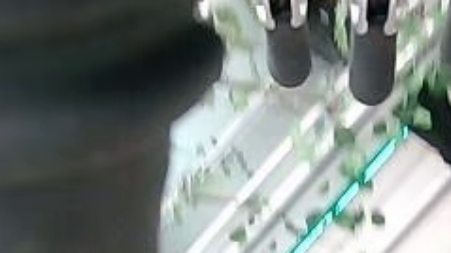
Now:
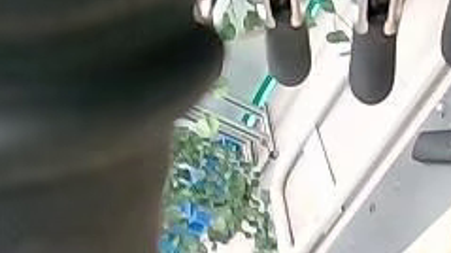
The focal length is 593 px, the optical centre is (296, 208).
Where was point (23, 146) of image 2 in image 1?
on the gripper
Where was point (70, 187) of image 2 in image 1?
on the gripper
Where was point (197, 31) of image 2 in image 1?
on the gripper
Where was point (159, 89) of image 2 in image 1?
on the gripper
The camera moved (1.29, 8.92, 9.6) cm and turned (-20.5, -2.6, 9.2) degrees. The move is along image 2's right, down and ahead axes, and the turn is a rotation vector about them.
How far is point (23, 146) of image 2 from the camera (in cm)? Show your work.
Match in image 1: it moves with the camera, so can't triangulate
Estimated depth ~ 5.5 cm
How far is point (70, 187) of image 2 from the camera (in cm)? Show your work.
Match in image 1: it moves with the camera, so can't triangulate
Estimated depth ~ 6.1 cm
